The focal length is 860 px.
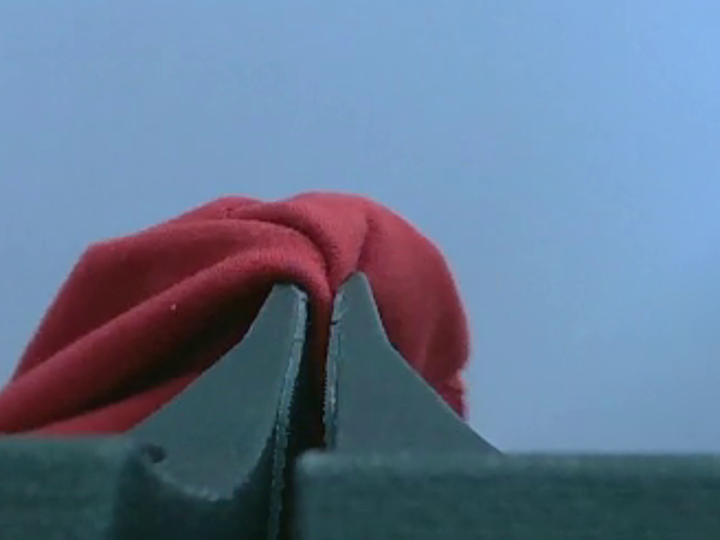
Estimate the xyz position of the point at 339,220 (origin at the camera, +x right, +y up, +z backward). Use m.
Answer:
(-0.003, 0.008, -0.139)

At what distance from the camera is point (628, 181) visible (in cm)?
84.3

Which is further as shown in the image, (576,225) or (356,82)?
(576,225)

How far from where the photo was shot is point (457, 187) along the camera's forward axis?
763mm

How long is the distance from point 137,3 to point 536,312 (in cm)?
48.9

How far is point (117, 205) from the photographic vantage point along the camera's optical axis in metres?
0.64

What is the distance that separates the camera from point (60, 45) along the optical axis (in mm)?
577

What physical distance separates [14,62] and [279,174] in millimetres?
215

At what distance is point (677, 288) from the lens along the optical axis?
3.049 feet

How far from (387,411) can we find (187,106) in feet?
1.89

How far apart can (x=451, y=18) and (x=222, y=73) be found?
0.20 metres

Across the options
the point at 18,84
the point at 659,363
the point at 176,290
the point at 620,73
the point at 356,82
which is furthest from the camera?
the point at 659,363

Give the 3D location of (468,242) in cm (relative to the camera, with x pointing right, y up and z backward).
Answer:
(10.0, 2.6, -79.4)

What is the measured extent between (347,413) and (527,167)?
2.384 ft

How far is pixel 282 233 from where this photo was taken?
0.444 feet

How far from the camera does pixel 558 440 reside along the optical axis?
946mm

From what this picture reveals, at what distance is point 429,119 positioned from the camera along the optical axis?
72.2cm

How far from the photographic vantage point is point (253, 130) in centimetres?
66.0

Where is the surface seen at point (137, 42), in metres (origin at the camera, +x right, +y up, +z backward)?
(-0.159, 0.161, -0.598)

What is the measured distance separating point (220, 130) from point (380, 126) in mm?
136

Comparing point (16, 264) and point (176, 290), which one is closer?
point (176, 290)

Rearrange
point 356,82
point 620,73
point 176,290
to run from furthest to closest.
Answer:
point 620,73 > point 356,82 > point 176,290
